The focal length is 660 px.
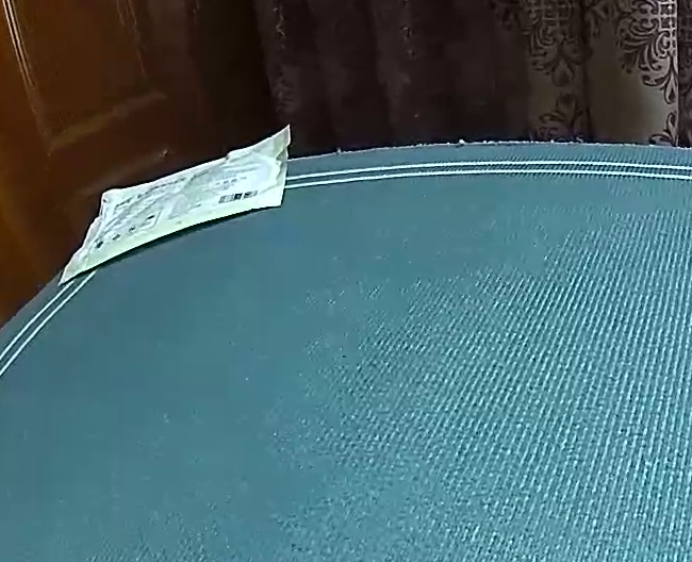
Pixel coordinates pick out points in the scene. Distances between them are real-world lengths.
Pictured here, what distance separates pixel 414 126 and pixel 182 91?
0.40m

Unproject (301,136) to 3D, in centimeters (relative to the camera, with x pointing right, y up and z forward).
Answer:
(-6.3, 18.4, 82.5)

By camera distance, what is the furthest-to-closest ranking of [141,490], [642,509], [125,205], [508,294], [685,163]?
[125,205] > [685,163] > [508,294] > [141,490] > [642,509]

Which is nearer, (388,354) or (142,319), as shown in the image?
(388,354)

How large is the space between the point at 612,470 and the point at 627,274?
93mm

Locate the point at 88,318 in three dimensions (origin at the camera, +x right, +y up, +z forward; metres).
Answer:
(-0.134, -0.010, 0.323)

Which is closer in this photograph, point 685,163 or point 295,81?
point 685,163

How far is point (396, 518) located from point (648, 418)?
7.2cm

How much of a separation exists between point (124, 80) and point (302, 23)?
0.29m

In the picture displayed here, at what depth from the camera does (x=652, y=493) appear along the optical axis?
0.14m

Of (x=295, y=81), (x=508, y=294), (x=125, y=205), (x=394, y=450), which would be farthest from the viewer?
(x=295, y=81)

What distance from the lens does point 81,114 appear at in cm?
88.0

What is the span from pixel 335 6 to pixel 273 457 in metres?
0.64

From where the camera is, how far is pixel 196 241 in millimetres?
354

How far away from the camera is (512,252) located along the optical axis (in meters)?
0.25

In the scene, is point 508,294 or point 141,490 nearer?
point 141,490

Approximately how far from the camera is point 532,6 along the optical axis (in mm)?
529

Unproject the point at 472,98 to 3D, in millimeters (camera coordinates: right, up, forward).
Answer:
(117, 194, 662)

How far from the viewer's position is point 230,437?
203 mm

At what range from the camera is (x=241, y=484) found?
18.4 cm

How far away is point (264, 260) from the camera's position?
304 mm

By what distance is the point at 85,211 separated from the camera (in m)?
0.92

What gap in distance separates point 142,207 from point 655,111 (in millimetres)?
380
